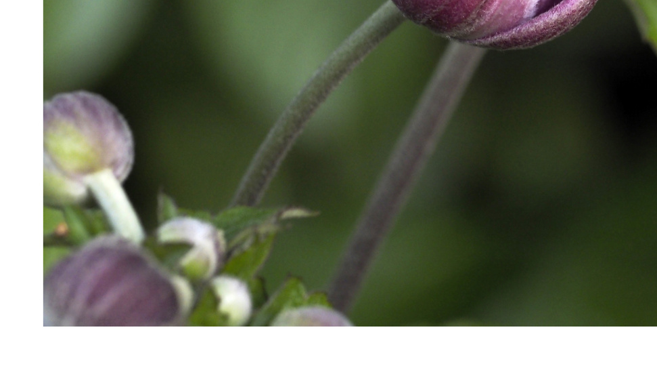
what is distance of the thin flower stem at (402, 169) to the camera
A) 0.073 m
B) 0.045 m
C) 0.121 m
C)
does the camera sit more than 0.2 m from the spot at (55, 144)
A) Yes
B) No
B)
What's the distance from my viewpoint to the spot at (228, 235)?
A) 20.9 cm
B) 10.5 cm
B)
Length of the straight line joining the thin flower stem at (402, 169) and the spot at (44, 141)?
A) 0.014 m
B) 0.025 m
B)
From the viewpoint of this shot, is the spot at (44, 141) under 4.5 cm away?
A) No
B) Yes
A)
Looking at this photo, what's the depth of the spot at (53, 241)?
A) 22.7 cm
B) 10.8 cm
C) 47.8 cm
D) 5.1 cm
B)
